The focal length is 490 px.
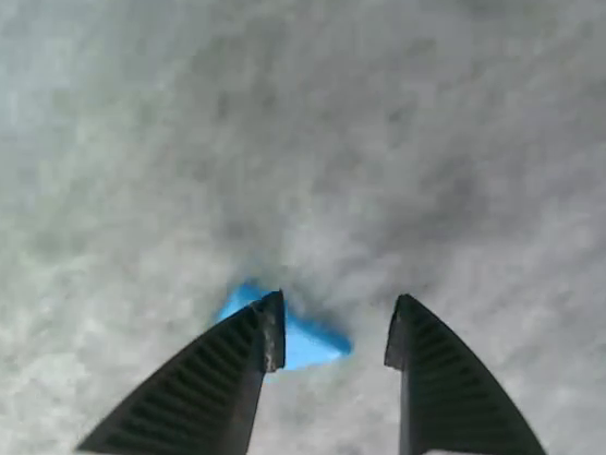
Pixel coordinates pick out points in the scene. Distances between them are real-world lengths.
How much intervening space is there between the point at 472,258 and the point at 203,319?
0.07 meters

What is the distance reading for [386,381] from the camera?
0.461ft

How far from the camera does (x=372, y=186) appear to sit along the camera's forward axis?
4.58 inches

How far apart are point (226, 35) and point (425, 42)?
42 mm

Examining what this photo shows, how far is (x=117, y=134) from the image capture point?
121 mm

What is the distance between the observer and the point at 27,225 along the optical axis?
0.448 ft

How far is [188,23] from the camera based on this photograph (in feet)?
0.35

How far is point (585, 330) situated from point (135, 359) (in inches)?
4.93

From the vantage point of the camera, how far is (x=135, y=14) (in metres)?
0.11

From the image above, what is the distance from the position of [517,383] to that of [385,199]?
0.06m

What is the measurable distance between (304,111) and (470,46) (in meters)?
0.04

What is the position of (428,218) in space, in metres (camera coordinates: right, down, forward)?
(0.030, -0.002, 0.118)

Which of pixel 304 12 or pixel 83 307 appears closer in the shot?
pixel 304 12

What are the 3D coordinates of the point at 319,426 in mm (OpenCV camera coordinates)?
(5, 60, 152)

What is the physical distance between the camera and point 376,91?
107 mm

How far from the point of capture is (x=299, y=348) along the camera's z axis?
5.37 inches

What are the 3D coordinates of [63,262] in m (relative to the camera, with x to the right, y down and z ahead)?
(-0.067, 0.010, 0.140)

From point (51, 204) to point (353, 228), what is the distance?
8.0 cm

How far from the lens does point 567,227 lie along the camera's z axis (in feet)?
0.37

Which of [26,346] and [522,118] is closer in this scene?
[522,118]
